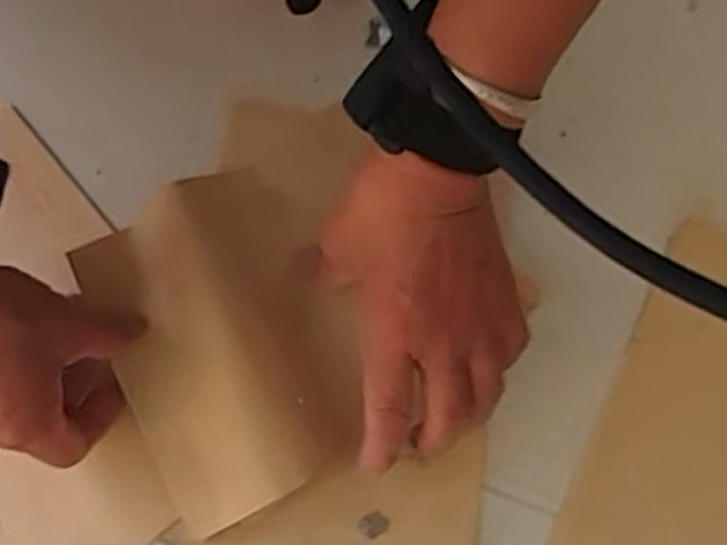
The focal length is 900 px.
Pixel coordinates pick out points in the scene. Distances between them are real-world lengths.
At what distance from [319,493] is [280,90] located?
0.22m

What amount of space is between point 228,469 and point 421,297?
0.423 feet

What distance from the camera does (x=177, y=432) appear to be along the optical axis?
440 millimetres

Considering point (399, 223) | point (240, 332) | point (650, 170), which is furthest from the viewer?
point (650, 170)

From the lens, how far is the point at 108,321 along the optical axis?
436 millimetres

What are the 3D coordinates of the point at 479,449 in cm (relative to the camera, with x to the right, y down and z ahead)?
(5.8, 9.0, 45.8)

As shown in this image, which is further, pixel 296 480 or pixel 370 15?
pixel 370 15

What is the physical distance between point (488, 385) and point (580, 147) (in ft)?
0.53

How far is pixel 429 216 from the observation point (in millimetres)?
395

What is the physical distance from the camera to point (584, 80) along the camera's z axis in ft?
1.67

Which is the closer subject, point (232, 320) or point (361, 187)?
point (361, 187)

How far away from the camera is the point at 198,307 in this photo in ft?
1.44

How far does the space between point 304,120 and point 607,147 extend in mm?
169

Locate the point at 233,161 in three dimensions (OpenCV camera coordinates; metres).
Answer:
(-0.071, -0.061, 0.486)

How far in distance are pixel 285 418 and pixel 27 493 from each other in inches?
5.38

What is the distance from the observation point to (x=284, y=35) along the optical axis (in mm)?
510

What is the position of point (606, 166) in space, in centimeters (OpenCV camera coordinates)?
(13.5, -5.9, 49.9)

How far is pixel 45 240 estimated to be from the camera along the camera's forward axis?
1.578 feet

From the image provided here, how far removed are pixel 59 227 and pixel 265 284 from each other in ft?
0.39

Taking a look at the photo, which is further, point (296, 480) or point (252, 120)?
point (252, 120)

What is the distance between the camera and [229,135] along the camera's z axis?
1.609 feet

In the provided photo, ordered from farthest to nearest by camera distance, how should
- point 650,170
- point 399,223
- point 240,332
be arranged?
point 650,170, point 240,332, point 399,223

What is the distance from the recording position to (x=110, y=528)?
0.45 meters
